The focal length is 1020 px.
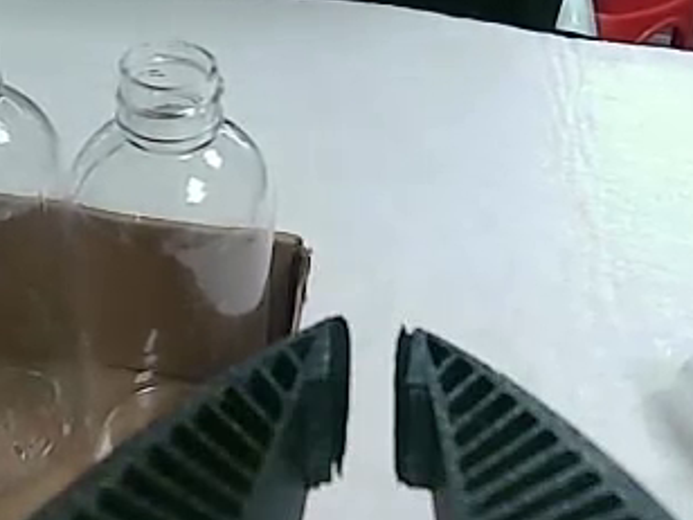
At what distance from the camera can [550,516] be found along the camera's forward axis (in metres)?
0.11

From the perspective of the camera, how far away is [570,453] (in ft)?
0.39

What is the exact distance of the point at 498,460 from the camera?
11.6cm

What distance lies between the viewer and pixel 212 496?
98 millimetres

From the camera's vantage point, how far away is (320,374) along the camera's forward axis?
0.402ft
